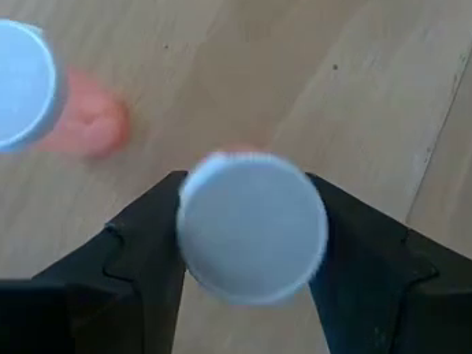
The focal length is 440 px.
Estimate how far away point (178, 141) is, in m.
0.141
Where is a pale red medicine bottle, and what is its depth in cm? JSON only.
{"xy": [251, 226], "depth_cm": 7.8}
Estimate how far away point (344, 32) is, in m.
0.142
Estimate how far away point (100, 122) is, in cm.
13.0
